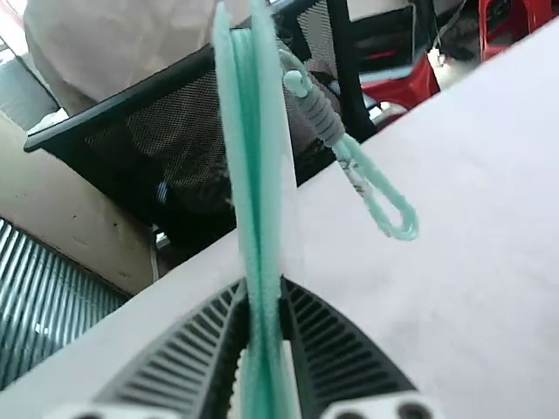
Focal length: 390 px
Question: Work out how far the spot at (447, 223) is from the camera's viewpoint. Measure in centimeters. Leave out the unit.
Answer: 36.3

Question: Work out how far the spot at (357, 308) is from the camera's viewpoint. Measure in centimeters. Leave out the unit.
Answer: 35.0

Question: Work out how far the spot at (436, 135) is from the camera's viewpoint. Measure in centimeters. Leave out the unit.
Answer: 45.2

Question: Work out how far the spot at (318, 188) is from the camera's viewpoint. Measure in centimeters. Leave out the unit.
Answer: 49.5

Question: Work out how far the spot at (360, 299) is from the camera's viewpoint. Measure in centimeters. Leave out the unit.
Answer: 35.4

Question: Work out how far the spot at (127, 381) is from the camera's viewpoint. Measure in centimeters. Leave out the unit.
Answer: 8.5

